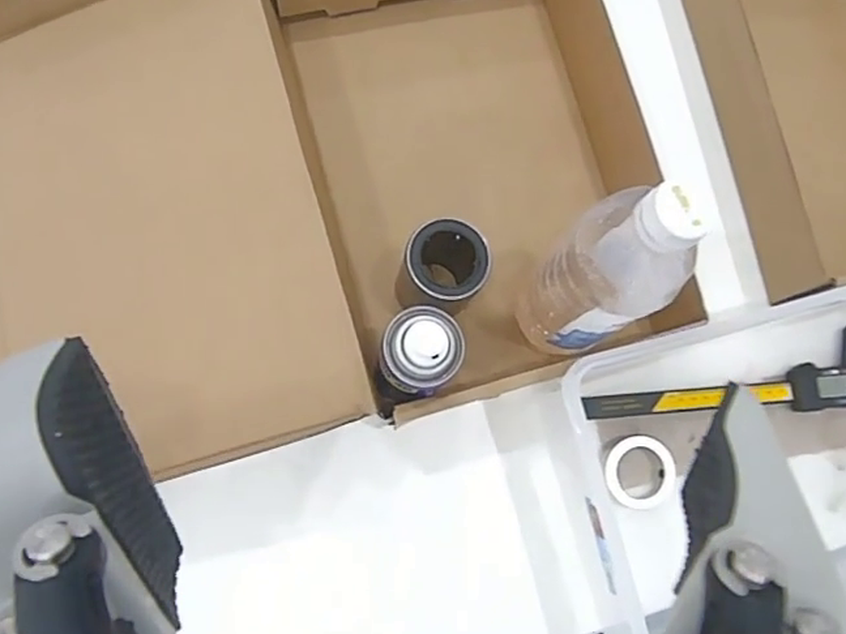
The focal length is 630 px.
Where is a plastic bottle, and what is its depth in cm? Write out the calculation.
Pixel: (626, 261)
Endpoints: (581, 218), (637, 319)
Apparent size = √((637 − 581)² + (319 − 218)²) = 115 px
Actual size ≈ 5.9 cm
Depth = focal length × actual size ÷ apparent size = 630 × 5.9 ÷ 115 = 32.3 cm
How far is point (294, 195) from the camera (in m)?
0.368
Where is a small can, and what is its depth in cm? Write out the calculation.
Pixel: (422, 347)
Endpoints: (420, 307), (420, 397)
Apparent size = 397 − 307 = 90 px
Actual size ≈ 4.8 cm
Depth = focal length × actual size ÷ apparent size = 630 × 4.8 ÷ 90 = 33.6 cm
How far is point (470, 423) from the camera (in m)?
0.430
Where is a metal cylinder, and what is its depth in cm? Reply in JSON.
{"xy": [445, 261], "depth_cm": 40.3}
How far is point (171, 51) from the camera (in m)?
0.380
